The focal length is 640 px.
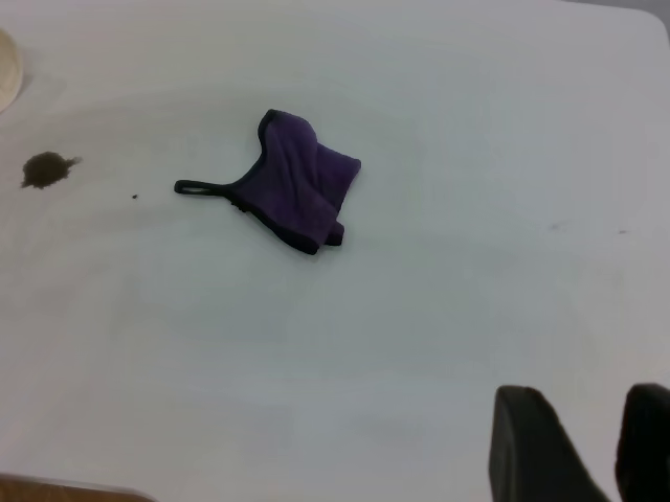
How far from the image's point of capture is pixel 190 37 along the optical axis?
677mm

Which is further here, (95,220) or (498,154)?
(498,154)

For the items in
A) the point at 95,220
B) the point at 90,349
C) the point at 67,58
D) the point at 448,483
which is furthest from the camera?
the point at 67,58

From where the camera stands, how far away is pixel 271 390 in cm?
48.1

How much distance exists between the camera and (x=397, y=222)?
563mm

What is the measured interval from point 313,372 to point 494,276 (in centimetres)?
17.5

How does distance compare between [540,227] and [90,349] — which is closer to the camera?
[90,349]

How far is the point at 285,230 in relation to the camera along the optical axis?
0.54 meters

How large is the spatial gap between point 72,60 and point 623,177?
552 mm

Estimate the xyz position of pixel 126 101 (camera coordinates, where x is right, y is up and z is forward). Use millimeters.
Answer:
(-198, 151, 627)

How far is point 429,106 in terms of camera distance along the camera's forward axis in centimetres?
63.6

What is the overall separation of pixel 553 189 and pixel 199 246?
323 millimetres

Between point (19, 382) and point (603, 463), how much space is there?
16.97 inches

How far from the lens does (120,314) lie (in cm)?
51.0

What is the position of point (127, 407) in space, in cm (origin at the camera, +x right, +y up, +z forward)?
(-14.9, -11.1, 47.1)

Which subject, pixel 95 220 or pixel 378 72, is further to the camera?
pixel 378 72

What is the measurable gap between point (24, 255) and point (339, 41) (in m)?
0.38

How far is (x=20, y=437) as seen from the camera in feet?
1.50

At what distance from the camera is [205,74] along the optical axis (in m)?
0.65

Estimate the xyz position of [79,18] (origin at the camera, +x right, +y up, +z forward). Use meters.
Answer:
(-0.267, 0.255, 0.686)

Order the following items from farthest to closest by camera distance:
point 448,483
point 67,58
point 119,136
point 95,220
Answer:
point 67,58
point 119,136
point 95,220
point 448,483

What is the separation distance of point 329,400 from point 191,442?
10.4 cm

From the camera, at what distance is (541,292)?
1.742 feet
